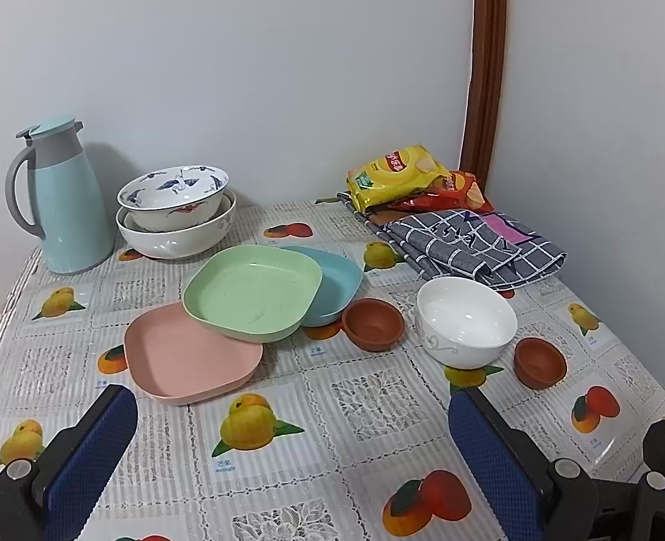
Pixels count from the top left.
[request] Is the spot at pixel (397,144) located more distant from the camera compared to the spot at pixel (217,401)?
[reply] Yes
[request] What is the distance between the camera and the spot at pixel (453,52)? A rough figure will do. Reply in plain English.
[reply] The distance from the camera to the spot at pixel (453,52) is 71 cm.
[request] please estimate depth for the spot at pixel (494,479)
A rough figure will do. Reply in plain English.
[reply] From the lens, the spot at pixel (494,479) is about 8 cm away.
